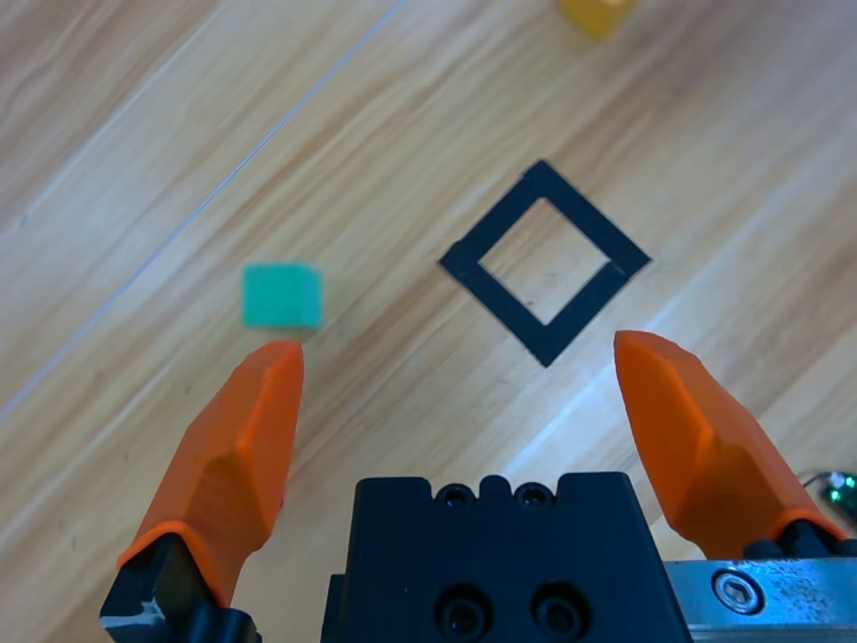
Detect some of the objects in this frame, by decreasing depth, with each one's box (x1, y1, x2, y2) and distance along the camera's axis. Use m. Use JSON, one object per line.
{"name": "black square frame", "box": [439, 161, 651, 367], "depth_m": 0.353}
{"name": "green cube", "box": [244, 264, 323, 330], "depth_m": 0.332}

